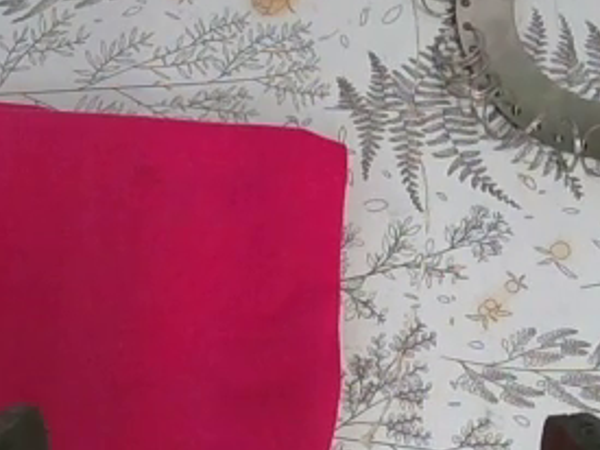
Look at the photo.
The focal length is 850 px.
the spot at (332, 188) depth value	35.8 cm
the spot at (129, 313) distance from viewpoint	33.9 cm
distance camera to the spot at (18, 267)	34.4 cm
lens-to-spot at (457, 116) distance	38.8 cm
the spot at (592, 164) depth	38.4 cm
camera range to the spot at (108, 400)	32.9 cm
